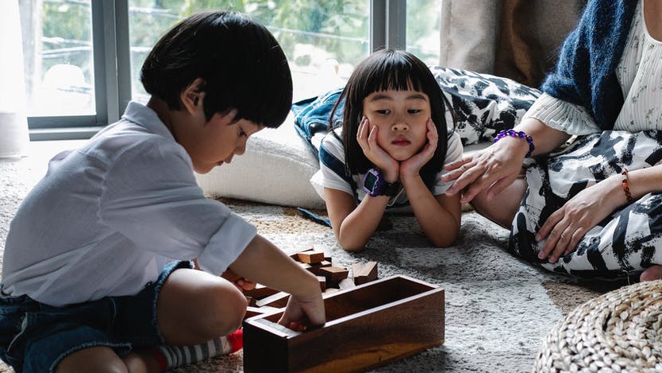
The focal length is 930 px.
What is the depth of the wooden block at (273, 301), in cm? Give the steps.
Edges: (253, 299), (288, 299)
Real span ≈ 5.8 cm
Apparent span = 288 - 253 = 35 px
Distance = focal length × real span / apparent span = 930 × 5.8 / 35 = 154.1 cm
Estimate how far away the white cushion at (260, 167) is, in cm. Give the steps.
Edges: (197, 176), (312, 175)
Real span ≈ 29.3 cm
Apparent span = √((312 - 197)² + (176 - 175)²) = 115 px
Distance = focal length × real span / apparent span = 930 × 29.3 / 115 = 236.9 cm
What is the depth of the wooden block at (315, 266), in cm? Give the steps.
Edges: (305, 268), (332, 263)
Real span ≈ 5.0 cm
Apparent span = √((332 - 305)² + (268 - 263)²) = 27 px
Distance = focal length × real span / apparent span = 930 × 5.0 / 27 = 172.2 cm
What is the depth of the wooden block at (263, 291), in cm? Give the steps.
Edges: (244, 293), (279, 291)
Real span ≈ 6.2 cm
Apparent span = √((279 - 244)² + (293 - 291)²) = 35 px
Distance = focal length × real span / apparent span = 930 × 6.2 / 35 = 164.7 cm
